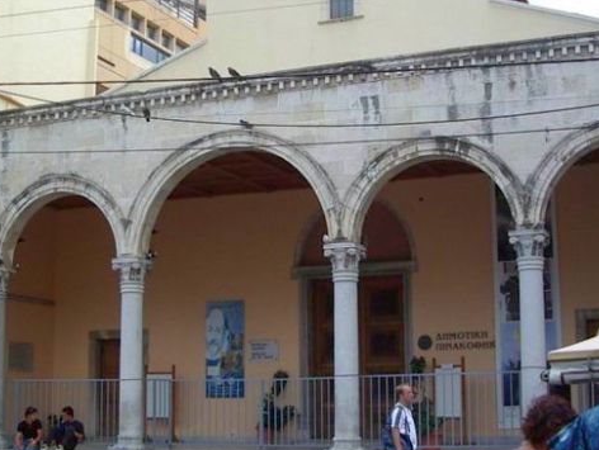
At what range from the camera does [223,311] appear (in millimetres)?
23229

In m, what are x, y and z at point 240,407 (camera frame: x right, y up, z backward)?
(-1.16, -3.58, -22.23)

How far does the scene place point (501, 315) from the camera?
20.5m

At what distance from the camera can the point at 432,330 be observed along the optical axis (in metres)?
21.2

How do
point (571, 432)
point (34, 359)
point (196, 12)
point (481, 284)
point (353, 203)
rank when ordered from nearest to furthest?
point (571, 432)
point (353, 203)
point (481, 284)
point (34, 359)
point (196, 12)

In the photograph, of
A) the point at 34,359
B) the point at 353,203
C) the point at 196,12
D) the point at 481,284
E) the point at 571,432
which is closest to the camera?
the point at 571,432

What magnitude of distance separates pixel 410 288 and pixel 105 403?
7.05 metres

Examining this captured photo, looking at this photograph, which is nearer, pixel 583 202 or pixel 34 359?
pixel 583 202

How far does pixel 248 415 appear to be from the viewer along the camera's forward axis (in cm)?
2210

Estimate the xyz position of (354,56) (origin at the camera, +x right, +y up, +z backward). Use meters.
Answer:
(1.10, 3.36, -22.42)

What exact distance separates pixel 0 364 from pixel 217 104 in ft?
20.2

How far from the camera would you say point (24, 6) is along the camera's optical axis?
109ft

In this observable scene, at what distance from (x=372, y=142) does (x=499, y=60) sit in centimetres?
229

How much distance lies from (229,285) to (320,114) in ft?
21.1

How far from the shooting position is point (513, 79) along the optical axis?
16.7 metres

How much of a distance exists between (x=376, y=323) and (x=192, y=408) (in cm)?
409

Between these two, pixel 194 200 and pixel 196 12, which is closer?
pixel 194 200

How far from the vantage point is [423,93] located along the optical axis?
17.2 m

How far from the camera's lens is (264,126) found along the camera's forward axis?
1823 cm

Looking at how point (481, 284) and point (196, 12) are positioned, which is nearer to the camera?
point (481, 284)

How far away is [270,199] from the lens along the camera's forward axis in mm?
23107

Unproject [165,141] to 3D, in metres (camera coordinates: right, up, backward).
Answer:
(-2.25, 1.41, -19.04)

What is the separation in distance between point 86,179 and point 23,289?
551 centimetres
